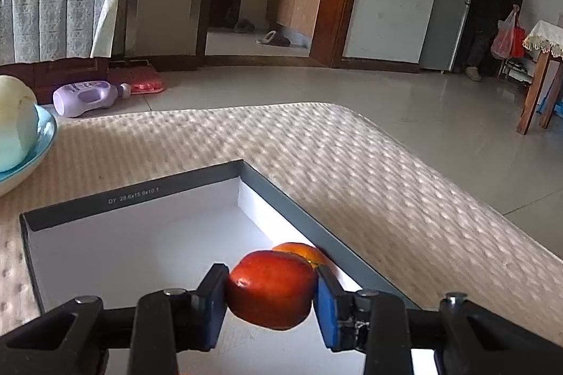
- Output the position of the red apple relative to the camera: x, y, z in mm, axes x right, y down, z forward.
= (0, 38, 128)
